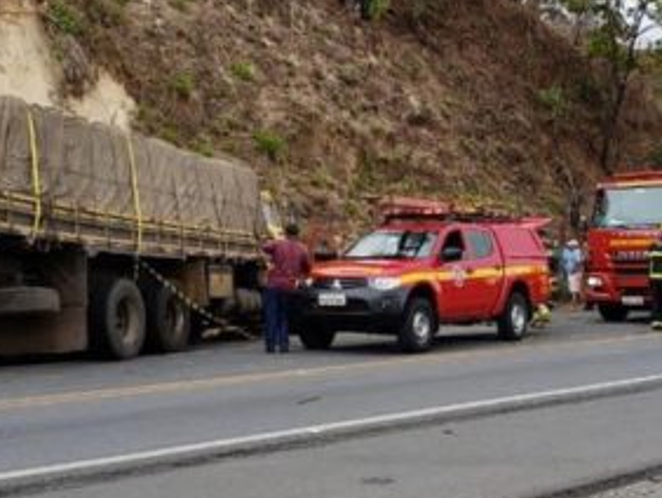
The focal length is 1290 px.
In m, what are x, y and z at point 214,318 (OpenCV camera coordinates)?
(-1.70, 1.02, 19.22)

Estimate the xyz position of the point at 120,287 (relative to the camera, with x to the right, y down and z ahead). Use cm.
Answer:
(-261, 49, 1637)

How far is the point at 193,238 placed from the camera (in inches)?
722

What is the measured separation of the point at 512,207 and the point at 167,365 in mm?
19791

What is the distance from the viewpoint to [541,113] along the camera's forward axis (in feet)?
129

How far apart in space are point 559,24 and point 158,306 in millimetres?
30689

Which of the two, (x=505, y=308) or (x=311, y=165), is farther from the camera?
(x=311, y=165)

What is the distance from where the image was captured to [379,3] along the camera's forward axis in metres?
35.2

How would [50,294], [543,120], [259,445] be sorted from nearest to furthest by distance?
[259,445], [50,294], [543,120]

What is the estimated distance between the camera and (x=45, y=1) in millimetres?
24959

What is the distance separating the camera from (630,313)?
26.5 meters

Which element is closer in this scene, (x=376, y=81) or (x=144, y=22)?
(x=144, y=22)

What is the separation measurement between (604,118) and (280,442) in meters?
34.5

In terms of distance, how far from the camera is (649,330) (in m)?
20.8

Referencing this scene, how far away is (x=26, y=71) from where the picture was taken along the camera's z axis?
78.1 ft

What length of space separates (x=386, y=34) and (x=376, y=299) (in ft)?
65.3

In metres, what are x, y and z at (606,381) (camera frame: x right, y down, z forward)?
(2.78, 1.34, 12.85)

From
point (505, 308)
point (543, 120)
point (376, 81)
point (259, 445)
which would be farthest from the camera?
point (543, 120)

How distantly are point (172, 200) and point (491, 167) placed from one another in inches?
709

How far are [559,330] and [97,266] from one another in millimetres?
8320

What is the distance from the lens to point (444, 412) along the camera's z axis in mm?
10547

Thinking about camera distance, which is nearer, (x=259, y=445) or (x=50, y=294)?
(x=259, y=445)

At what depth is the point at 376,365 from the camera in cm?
1504
